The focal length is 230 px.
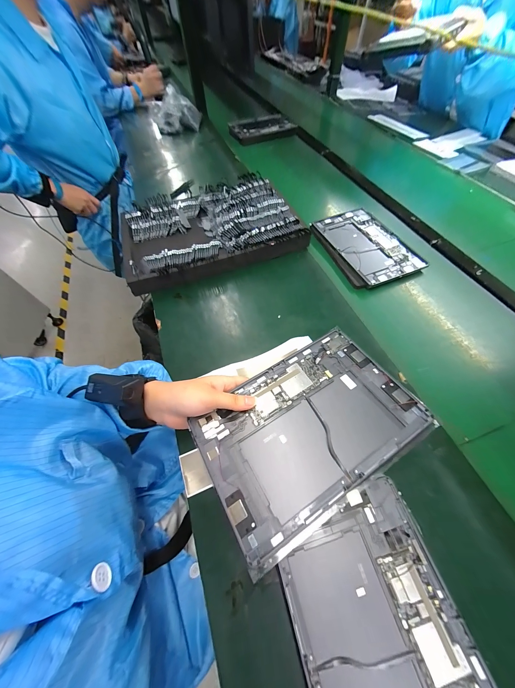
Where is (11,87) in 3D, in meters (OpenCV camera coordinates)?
(-0.522, -0.545, 0.485)

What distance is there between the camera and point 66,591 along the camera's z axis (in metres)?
0.16

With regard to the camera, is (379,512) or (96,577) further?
(379,512)

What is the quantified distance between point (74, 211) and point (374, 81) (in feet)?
6.24

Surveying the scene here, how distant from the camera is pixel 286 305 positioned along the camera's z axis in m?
0.48

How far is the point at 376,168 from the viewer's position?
3.477 feet

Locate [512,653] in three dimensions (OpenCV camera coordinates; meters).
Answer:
(0.267, 0.323, 0.239)

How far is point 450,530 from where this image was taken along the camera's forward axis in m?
0.29

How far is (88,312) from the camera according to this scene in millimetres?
1421

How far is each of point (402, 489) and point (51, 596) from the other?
38.4 cm

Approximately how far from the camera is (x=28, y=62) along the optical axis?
1.634 ft

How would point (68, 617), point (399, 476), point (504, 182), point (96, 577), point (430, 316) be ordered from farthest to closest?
point (504, 182)
point (430, 316)
point (399, 476)
point (96, 577)
point (68, 617)

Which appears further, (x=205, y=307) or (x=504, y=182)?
(x=504, y=182)

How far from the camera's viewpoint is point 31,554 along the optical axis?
16.0 centimetres

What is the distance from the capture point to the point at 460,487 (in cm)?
30.4

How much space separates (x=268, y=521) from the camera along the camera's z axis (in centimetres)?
23.1

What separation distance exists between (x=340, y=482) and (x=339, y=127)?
1607mm

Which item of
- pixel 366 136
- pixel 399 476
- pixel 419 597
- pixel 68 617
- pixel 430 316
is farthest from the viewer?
pixel 366 136

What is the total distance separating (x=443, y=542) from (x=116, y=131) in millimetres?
1838

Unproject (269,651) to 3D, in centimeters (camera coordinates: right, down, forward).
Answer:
(1.3, 34.5, 25.6)

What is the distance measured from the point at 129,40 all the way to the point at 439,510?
257.1 cm

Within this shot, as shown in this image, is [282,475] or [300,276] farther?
[300,276]

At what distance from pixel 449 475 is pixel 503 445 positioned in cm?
11.0
